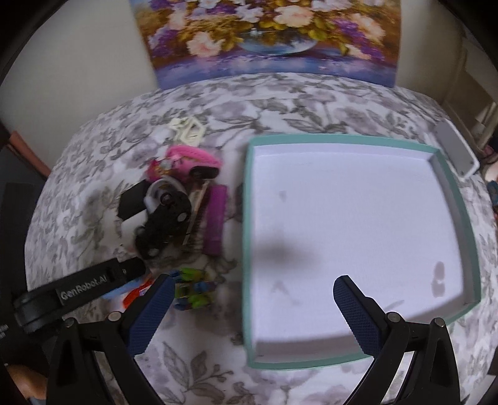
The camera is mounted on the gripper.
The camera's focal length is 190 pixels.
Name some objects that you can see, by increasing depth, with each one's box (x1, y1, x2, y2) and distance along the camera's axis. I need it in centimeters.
- green blue toy: [170, 268, 217, 311]; 14.7 cm
- white tray: [243, 134, 481, 369]; 17.8 cm
- pink toy: [166, 145, 222, 181]; 19.0 cm
- purple box: [202, 185, 228, 256]; 20.5 cm

